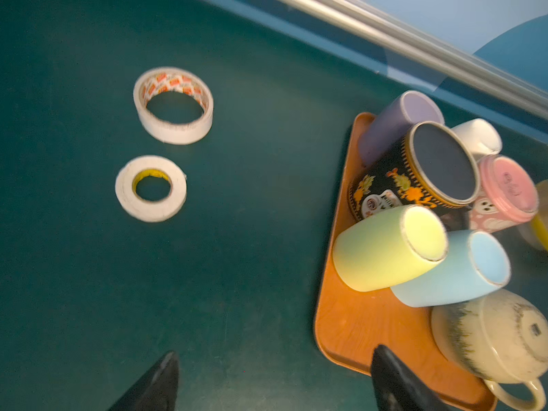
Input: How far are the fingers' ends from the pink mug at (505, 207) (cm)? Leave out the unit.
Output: 34.7
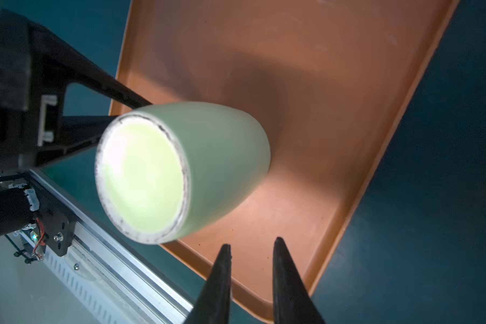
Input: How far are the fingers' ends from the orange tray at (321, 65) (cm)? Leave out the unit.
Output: 14.5
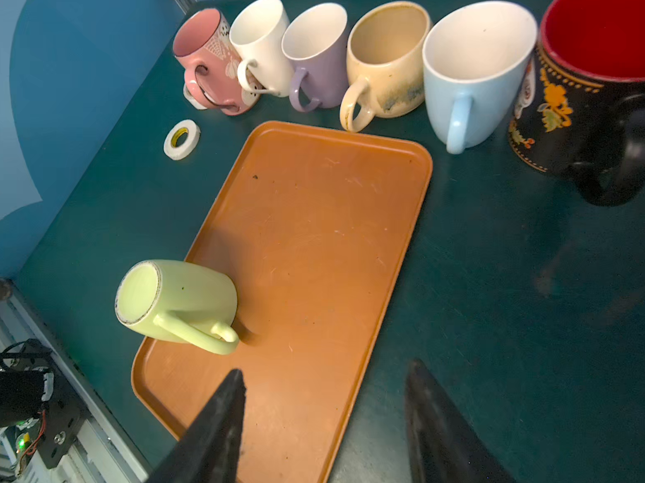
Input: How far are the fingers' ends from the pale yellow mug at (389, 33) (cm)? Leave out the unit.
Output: 36.2
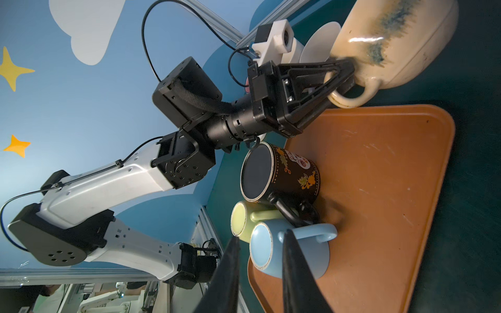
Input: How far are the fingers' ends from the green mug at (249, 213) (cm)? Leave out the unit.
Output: 22.7
